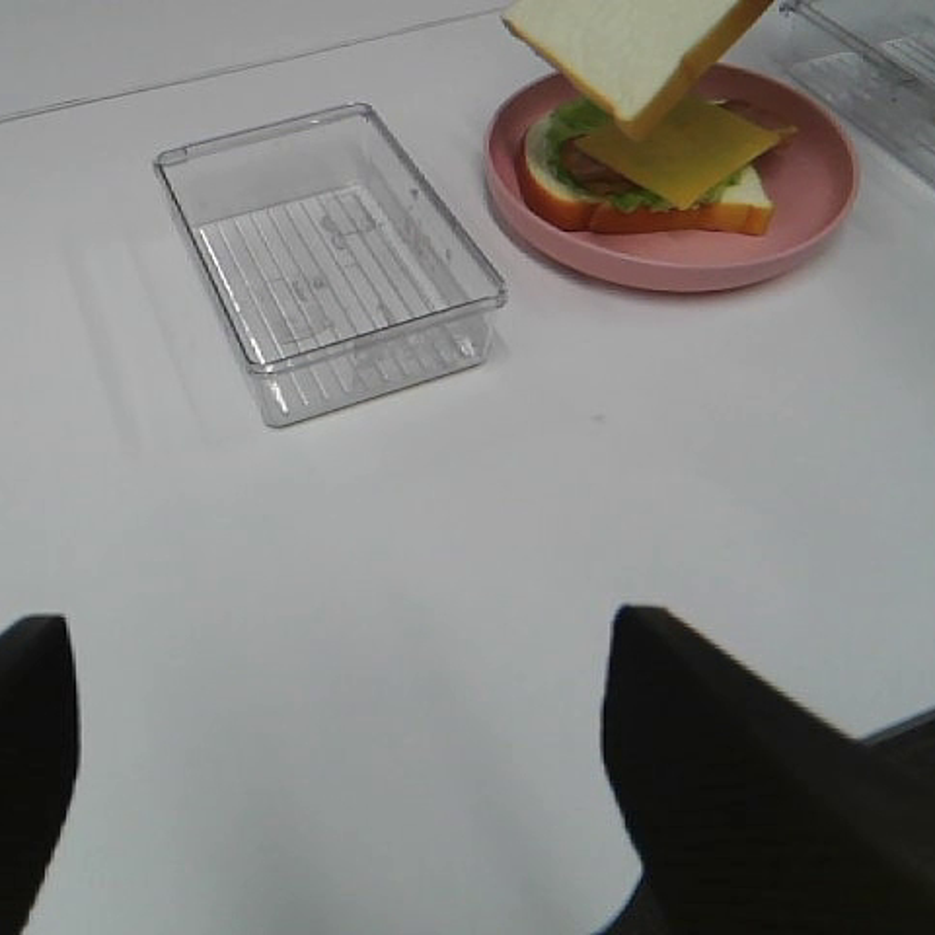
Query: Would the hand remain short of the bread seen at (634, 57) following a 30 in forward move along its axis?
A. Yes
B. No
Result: B
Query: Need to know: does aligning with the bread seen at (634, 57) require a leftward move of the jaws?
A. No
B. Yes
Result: A
